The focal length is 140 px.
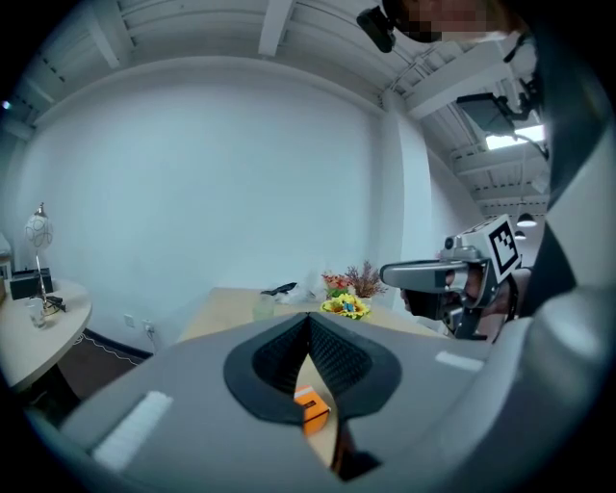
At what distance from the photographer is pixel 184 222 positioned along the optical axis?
29.67 inches

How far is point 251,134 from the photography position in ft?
2.781

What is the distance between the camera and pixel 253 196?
0.901 metres

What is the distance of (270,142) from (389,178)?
111.2 cm

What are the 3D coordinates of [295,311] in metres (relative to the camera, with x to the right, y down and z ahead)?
(-0.067, 0.335, 0.681)

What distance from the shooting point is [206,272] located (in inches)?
32.39

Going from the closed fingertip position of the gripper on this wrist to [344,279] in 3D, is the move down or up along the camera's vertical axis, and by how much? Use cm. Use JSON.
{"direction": "down", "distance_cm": 13.4}

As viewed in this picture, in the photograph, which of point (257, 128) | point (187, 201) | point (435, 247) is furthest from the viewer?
point (435, 247)

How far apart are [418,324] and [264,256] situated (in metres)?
0.982

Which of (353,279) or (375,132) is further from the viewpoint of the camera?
(375,132)

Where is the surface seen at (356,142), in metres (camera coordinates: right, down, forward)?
(0.454, -0.959, 1.174)

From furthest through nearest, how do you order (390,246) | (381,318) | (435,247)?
1. (435,247)
2. (390,246)
3. (381,318)

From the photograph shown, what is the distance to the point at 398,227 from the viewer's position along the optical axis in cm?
113.9

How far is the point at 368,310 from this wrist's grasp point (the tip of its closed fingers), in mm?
438

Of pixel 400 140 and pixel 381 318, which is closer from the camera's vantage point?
pixel 381 318

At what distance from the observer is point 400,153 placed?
110.7cm

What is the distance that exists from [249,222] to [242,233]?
85mm

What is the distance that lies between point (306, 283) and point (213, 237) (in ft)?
2.368

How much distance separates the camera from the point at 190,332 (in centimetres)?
37.9

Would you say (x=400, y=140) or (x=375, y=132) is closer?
(x=400, y=140)

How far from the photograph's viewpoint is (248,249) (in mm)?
912

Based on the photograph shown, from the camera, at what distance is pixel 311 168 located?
3.379 feet

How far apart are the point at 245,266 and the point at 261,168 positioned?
26.54 inches

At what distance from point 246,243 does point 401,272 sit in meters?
0.911

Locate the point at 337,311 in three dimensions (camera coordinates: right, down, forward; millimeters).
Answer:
(97, 227, 458)

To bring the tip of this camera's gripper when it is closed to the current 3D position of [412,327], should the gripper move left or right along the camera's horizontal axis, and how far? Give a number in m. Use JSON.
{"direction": "right", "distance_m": 0.483}

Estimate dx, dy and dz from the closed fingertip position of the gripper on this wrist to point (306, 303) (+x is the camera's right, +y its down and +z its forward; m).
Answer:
(-0.019, 0.284, 0.675)
